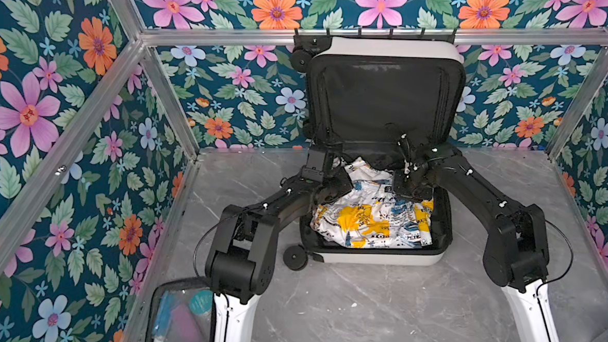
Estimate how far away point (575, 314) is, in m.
0.89
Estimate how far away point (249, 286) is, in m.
0.58
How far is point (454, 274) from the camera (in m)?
0.96
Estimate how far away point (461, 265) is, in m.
0.97
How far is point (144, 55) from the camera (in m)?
0.95
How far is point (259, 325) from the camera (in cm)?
87.4
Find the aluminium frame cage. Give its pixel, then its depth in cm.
(1, 239), 56.8 cm
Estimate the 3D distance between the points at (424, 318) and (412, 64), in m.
0.59
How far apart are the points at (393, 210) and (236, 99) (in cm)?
55.8
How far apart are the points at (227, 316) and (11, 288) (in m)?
0.37
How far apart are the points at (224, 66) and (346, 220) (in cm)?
53.1
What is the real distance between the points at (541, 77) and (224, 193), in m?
0.97
